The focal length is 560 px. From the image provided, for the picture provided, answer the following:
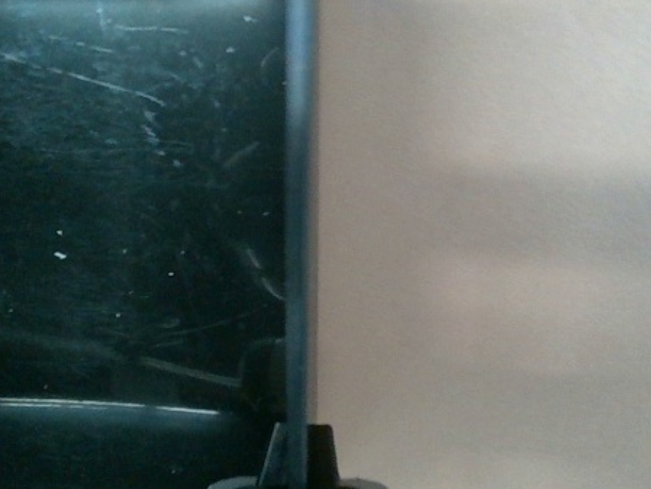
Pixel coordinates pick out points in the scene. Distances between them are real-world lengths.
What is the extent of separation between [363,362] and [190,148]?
10.1 centimetres

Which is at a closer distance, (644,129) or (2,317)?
(644,129)

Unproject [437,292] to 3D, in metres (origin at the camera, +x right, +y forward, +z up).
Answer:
(0.041, 0.205, -0.018)

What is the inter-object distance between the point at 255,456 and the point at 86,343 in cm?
7.8

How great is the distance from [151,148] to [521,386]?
16.3cm

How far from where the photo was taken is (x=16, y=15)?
18.8cm

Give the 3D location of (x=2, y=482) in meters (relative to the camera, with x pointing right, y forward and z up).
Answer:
(-0.128, 0.223, -0.094)

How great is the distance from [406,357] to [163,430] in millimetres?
99

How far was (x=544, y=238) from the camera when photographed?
197 mm

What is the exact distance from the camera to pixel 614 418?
0.705 ft

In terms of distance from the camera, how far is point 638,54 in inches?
7.03

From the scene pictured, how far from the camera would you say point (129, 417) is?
0.719ft

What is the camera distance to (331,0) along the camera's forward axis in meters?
0.181

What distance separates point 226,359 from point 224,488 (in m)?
0.091

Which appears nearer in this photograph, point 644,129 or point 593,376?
point 644,129

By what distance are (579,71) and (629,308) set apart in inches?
3.46

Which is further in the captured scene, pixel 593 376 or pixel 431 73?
pixel 593 376

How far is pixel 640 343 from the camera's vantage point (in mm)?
205

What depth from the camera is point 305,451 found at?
0.384 ft

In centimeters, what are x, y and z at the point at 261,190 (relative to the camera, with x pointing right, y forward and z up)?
(-2.2, 19.6, 1.8)

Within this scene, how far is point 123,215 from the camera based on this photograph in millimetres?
203
